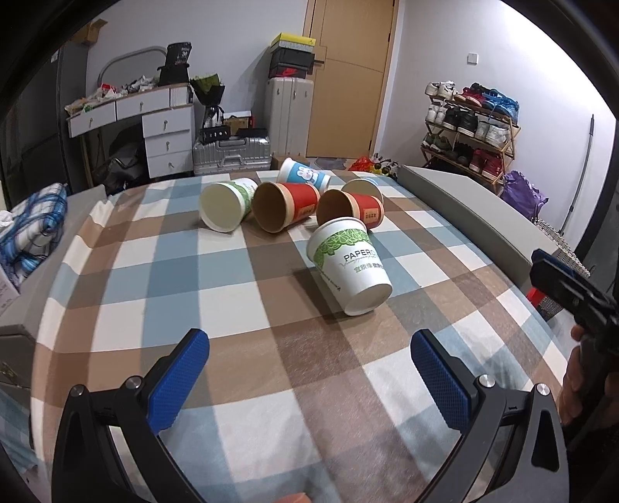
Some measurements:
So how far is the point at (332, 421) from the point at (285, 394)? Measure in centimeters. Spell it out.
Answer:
four centimetres
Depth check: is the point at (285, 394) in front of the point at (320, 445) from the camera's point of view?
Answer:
no
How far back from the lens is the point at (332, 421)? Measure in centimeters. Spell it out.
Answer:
fifteen centimetres
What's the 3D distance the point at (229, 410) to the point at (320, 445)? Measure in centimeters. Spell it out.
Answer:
seven centimetres
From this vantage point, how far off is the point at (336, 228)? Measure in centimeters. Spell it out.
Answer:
twenty-three centimetres
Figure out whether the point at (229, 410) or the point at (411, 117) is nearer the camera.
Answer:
the point at (229, 410)
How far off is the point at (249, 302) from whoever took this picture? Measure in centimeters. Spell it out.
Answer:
twenty-three centimetres
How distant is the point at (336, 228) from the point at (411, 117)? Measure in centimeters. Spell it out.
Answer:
two hundred sixteen centimetres
